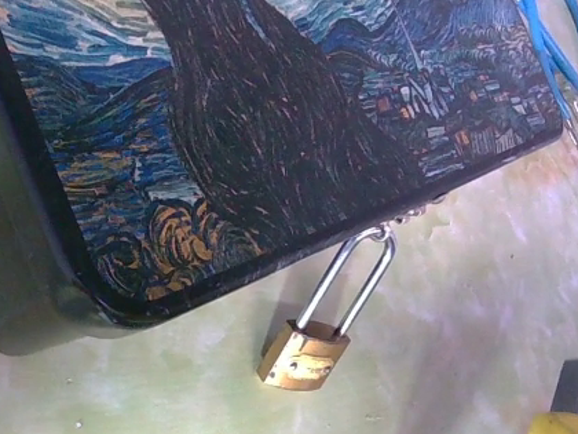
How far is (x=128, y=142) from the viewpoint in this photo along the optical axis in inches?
4.12

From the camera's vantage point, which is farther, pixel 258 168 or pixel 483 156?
pixel 483 156

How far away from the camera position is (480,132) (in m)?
0.202

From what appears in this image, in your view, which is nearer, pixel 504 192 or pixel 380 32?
pixel 380 32

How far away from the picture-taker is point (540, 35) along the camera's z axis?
0.483 m

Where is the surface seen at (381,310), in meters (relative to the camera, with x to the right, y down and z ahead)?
(0.046, 0.047, 0.271)

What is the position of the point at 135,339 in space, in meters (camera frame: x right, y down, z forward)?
(-0.053, 0.043, 0.183)

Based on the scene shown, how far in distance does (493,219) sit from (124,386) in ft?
0.906

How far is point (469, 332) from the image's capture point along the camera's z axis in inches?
12.40

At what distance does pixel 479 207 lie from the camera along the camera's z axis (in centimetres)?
36.1

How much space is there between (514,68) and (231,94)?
6.18 inches

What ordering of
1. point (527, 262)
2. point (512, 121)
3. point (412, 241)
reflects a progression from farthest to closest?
1. point (527, 262)
2. point (412, 241)
3. point (512, 121)

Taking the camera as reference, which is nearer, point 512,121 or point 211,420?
point 211,420

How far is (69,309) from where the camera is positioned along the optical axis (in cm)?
9.3

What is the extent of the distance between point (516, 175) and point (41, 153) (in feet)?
1.246

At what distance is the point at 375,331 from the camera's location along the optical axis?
26.4cm

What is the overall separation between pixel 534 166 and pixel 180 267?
393mm

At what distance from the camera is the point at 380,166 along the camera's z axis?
0.157m

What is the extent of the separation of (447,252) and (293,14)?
0.209m

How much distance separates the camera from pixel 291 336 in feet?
0.649

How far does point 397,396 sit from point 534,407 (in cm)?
12.8

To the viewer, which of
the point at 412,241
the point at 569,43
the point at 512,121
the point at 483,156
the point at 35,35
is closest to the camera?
the point at 35,35

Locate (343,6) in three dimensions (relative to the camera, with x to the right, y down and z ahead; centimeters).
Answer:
(1.6, -6.4, 16.8)
